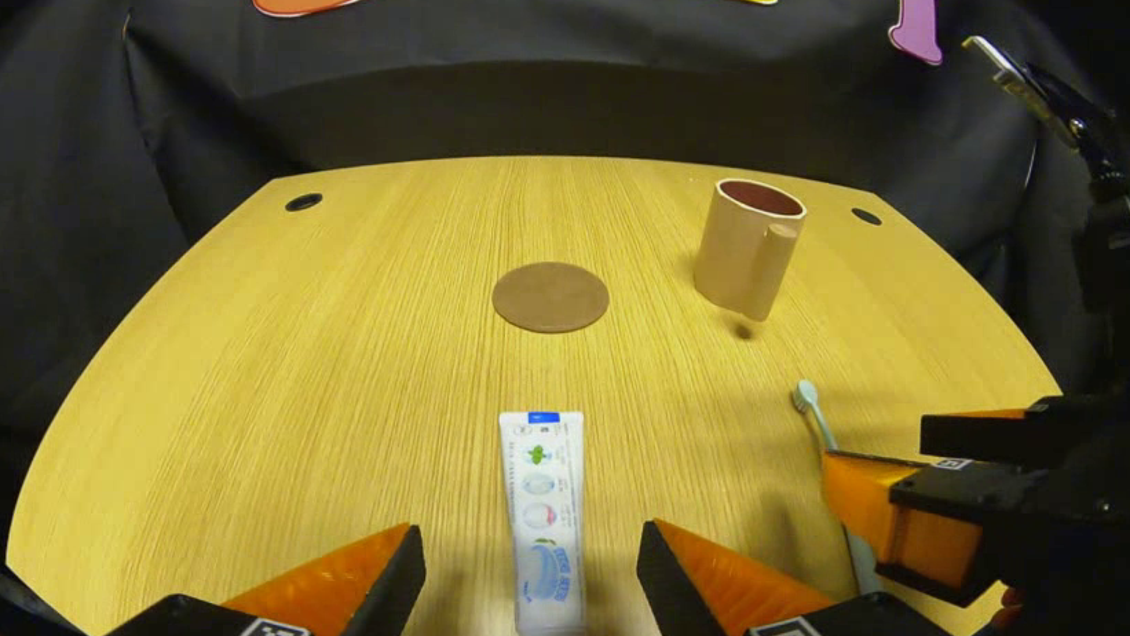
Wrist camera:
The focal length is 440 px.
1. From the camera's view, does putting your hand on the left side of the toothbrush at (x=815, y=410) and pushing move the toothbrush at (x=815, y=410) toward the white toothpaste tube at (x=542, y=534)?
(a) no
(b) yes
a
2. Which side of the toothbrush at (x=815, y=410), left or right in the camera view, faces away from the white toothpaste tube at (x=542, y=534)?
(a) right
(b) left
a
